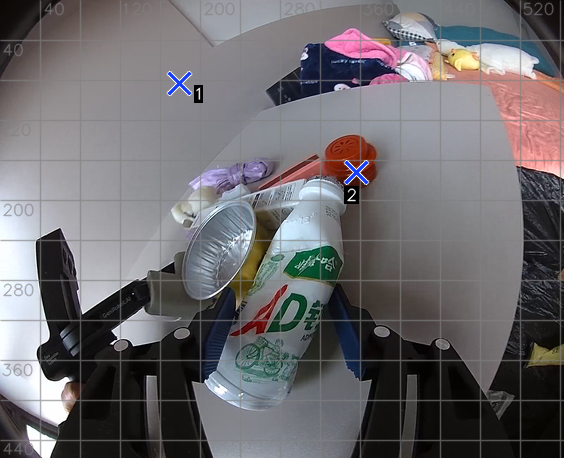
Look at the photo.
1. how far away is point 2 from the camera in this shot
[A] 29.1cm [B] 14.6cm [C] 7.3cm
B
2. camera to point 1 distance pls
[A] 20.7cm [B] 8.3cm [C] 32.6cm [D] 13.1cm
C
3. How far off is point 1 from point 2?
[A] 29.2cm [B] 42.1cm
B
